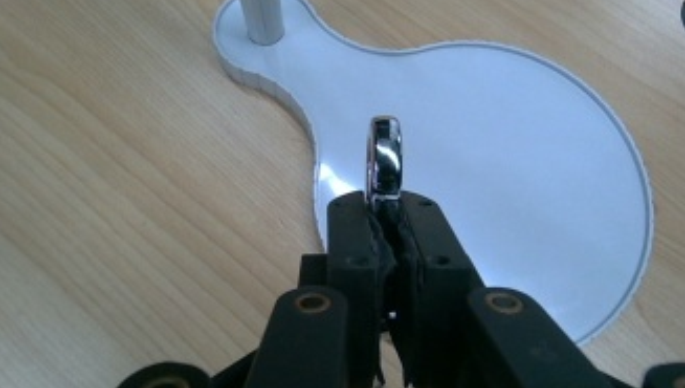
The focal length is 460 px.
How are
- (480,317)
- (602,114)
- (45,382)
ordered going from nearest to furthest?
(480,317), (45,382), (602,114)

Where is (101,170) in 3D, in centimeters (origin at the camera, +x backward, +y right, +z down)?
(-23.9, -12.7, -1.2)

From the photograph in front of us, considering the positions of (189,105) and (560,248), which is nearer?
(560,248)

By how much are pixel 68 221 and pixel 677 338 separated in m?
0.310

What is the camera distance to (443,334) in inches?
3.10

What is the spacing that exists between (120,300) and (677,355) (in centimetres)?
27.2

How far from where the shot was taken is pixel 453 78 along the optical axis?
24.6cm

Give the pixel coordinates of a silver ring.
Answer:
(384, 158)

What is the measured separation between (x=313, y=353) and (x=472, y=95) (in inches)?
8.28

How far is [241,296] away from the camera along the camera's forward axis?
0.727 ft

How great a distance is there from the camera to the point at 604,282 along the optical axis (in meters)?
0.215

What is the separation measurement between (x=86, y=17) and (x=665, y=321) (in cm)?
35.3

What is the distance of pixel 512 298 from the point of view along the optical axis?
0.073 m

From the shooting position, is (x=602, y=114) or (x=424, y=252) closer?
(x=424, y=252)

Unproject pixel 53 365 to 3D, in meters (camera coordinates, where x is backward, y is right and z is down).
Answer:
(-0.210, -0.136, 0.081)

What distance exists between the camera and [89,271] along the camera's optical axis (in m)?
0.223

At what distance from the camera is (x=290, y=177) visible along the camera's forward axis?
0.788ft

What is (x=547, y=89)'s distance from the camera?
245mm
